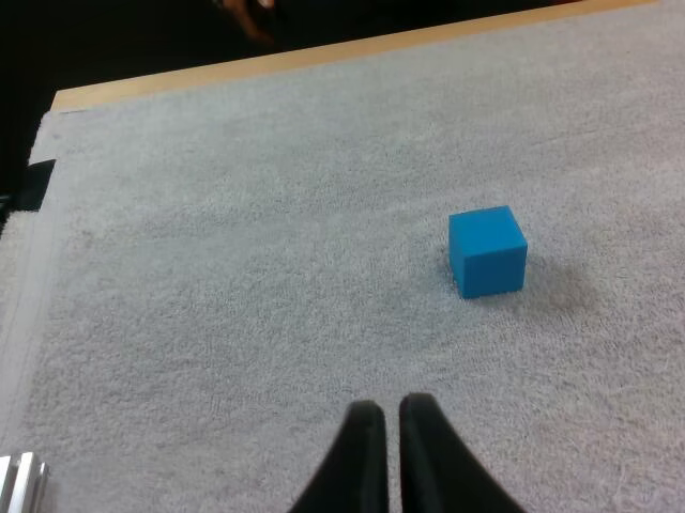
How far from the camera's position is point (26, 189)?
57.1 centimetres

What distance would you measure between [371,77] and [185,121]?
0.180 m

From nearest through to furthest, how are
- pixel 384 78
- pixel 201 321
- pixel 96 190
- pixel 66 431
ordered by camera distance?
1. pixel 66 431
2. pixel 201 321
3. pixel 96 190
4. pixel 384 78

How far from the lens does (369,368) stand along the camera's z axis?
0.368m

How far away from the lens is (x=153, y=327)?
0.415 metres

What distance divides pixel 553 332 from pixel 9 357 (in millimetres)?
336

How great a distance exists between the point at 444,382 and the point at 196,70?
486 millimetres

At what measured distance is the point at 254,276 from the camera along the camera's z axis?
0.437 meters

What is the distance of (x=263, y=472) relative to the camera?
32.8cm

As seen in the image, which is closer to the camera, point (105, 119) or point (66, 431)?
point (66, 431)

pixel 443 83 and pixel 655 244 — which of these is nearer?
pixel 655 244

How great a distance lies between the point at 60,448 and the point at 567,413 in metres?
0.270

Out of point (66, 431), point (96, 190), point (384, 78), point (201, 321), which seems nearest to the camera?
point (66, 431)

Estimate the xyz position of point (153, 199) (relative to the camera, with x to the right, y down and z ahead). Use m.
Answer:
(-0.162, -0.055, 0.523)

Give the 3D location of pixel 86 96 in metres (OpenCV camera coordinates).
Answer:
(-0.286, -0.181, 0.693)

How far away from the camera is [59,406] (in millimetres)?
380

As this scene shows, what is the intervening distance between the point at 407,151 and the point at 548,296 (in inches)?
7.44

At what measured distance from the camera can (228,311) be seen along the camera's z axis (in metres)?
0.416

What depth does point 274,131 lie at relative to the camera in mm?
575

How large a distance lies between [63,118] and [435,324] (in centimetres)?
47.9

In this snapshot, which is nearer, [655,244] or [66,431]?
[66,431]

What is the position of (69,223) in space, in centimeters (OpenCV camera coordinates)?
(-22.7, -3.5, 51.7)

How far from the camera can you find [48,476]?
34.5 centimetres
